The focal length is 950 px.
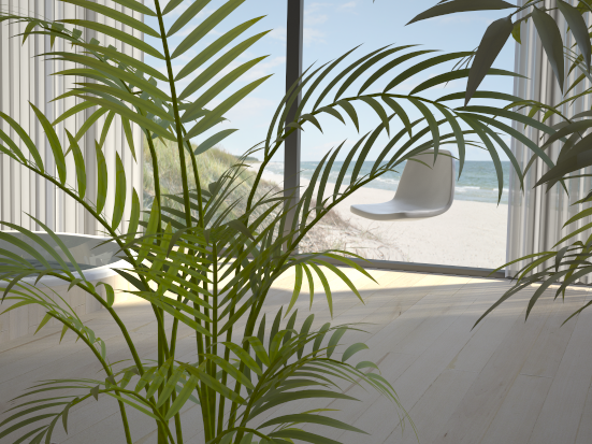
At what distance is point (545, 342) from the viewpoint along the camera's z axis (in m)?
3.59

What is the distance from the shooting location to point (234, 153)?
50.0ft

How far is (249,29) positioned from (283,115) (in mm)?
14067

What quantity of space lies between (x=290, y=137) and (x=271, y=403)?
4.05 meters

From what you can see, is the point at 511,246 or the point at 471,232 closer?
the point at 511,246

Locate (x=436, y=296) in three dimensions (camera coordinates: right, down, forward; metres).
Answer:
(0.66, 0.35, 4.44)

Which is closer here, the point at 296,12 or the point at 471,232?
the point at 296,12

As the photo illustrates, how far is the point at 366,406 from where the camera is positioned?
278cm

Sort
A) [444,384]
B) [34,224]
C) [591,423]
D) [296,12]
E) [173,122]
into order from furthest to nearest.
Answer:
1. [34,224]
2. [296,12]
3. [444,384]
4. [591,423]
5. [173,122]

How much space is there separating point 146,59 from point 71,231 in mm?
9327

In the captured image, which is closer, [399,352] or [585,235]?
[399,352]

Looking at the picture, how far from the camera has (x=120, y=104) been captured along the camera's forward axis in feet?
4.32

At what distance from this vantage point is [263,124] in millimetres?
15255

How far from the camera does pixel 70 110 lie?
5.54 feet

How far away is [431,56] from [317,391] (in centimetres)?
1425

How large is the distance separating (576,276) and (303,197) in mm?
433

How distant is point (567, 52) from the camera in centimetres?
459

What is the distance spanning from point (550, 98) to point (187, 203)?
3652mm

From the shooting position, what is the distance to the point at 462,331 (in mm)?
3742

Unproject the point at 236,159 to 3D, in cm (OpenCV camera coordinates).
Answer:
(-94, -100, 1525)

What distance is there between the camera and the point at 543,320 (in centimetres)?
396

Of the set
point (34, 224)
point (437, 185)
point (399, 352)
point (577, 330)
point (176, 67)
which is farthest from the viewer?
point (176, 67)

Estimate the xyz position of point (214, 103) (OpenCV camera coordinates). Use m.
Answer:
(-1.29, -1.87, 15.06)
